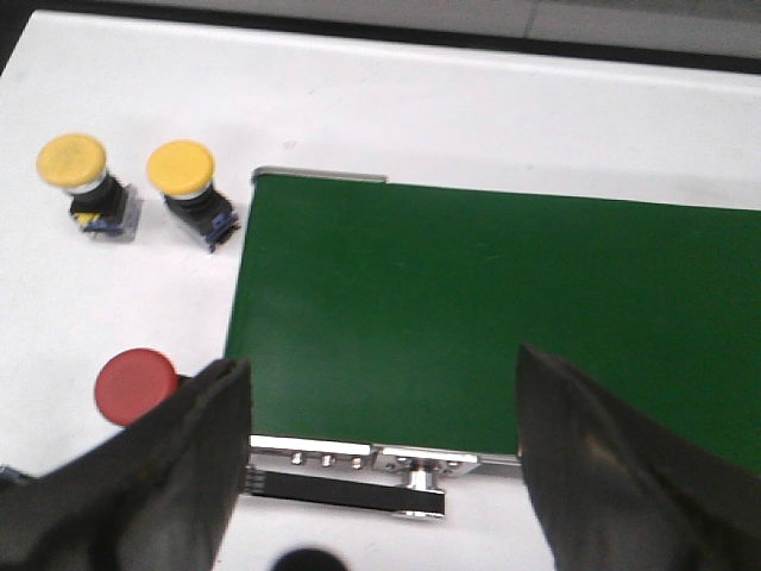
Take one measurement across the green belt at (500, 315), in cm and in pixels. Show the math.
True span: about 14.5 cm
Opposite edges: (490, 452), (510, 194)
Span in the image = sqrt((510 - 490)^2 + (452 - 194)^2) = 259 px
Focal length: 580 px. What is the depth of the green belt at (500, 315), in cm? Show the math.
Distance = focal length * true span / span in the image = 580 * 14.5 / 259 = 32.5 cm
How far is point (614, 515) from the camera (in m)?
0.083
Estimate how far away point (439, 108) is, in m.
0.453
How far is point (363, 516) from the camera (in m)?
0.327
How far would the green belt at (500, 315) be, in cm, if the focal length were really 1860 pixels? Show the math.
Distance = focal length * true span / span in the image = 1860 * 14.5 / 259 = 104.1 cm
